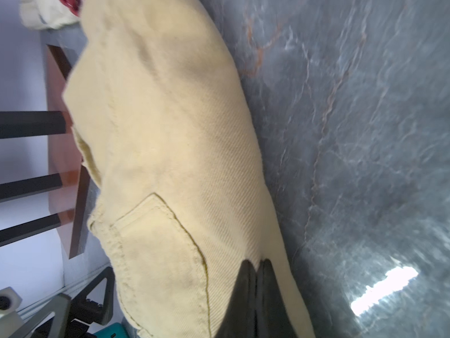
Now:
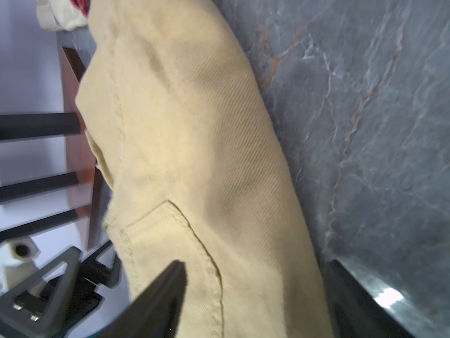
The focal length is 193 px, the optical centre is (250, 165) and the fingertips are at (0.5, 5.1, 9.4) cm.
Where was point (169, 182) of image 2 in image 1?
[156, 174]
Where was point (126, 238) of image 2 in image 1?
[116, 232]
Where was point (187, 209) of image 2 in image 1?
[172, 201]
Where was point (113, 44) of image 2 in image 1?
[105, 36]
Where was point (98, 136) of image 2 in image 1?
[86, 131]
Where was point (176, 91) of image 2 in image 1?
[162, 79]
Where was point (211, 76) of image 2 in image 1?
[197, 68]
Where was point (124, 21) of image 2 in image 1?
[117, 16]
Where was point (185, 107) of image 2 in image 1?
[169, 94]
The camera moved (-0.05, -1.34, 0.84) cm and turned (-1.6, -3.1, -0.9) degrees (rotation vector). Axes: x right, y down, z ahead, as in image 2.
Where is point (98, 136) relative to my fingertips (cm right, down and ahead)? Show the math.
Match in image 1: (86, 131)
Lens distortion: small
Corrected for the turn = (86, 131) rotated by (1.6, 3.1, 0.9) degrees = (103, 125)
Shift in y = 125 - 136 = -11 px
Pixels from centre = 125 - 165 = -40 px
Depth = (focal length * move down - pixels from centre * move ahead) / shift = (193 * (-1.34) - (-40) * 0.84) / (-11) = (-258.62 - (-33.6)) / (-11) = -225.02 / (-11) = 20.5 cm
Right of the camera ~ -16.2 cm
Down from the camera ~ -2.9 cm
From the fingertips = (right, down, depth) - fingertips = (-16.2, -2.9, 20.5) - (0.5, 5.1, 9.4) = (-16.7, -8.0, 11.1) cm
Between the fingers? no
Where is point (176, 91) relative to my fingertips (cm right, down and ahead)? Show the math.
Match in image 1: (162, 79)
Lens distortion: small, but non-square pixels can throw off triangulation
Estimated depth ~ 11.2 cm
Right of the camera ~ -4.3 cm
Down from the camera ~ -4.0 cm
From the fingertips = (right, down, depth) - fingertips = (-4.3, -4.0, 11.2) - (0.5, 5.1, 9.4) = (-4.8, -9.1, 1.8) cm
Between the fingers? no
